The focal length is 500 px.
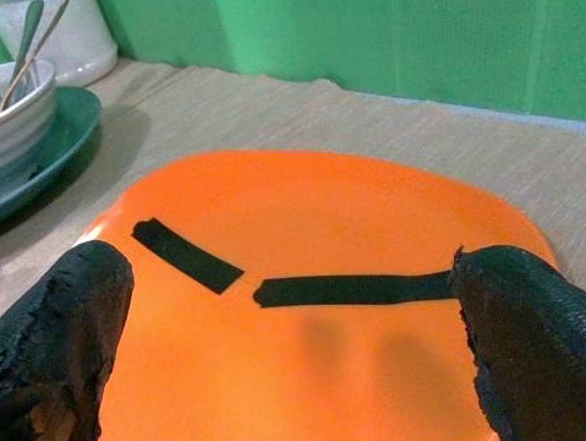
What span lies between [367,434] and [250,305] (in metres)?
0.08

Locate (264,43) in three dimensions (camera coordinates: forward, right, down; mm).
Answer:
(398, -23, -142)

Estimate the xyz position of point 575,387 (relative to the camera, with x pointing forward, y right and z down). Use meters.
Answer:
(0.068, 0.037, 0.022)

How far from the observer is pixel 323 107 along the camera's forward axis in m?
0.35

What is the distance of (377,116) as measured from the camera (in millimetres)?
328

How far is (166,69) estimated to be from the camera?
0.49 metres

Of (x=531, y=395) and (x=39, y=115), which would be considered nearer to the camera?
(x=531, y=395)

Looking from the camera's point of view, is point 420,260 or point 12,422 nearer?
point 12,422

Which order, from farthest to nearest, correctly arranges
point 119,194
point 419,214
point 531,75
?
point 119,194 → point 531,75 → point 419,214

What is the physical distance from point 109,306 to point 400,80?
0.950ft

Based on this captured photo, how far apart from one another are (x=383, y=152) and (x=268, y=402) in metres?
0.17

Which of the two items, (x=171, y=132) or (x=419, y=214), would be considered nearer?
(x=419, y=214)

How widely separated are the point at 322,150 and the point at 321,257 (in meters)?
0.10

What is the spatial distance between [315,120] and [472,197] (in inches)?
5.70

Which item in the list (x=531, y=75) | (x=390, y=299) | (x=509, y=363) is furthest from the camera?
(x=531, y=75)

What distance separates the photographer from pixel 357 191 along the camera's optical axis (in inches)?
9.98

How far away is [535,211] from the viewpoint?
23.0 centimetres

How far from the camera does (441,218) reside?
22.2 centimetres

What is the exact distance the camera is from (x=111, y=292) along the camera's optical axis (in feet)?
0.29

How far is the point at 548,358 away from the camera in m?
0.07

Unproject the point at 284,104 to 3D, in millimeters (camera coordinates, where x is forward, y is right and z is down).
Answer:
(372, -7, -86)

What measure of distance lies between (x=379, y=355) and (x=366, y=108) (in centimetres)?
20.3

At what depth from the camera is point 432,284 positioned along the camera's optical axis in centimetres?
19.8
